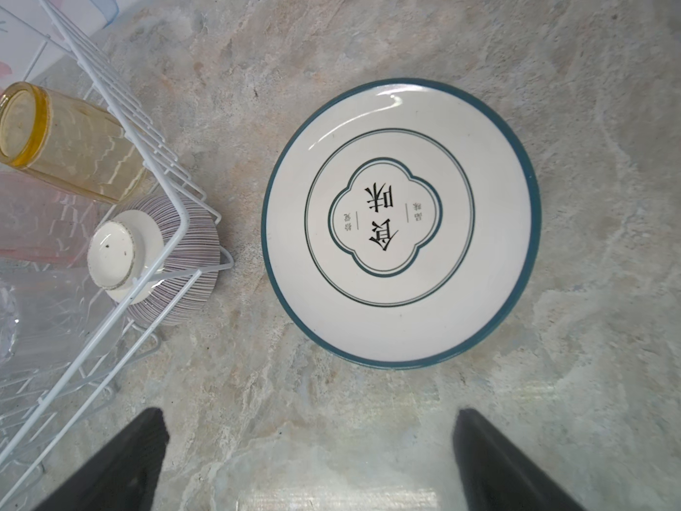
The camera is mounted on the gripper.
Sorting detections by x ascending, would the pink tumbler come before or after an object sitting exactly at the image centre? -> before
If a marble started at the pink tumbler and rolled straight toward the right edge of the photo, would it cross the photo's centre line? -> yes
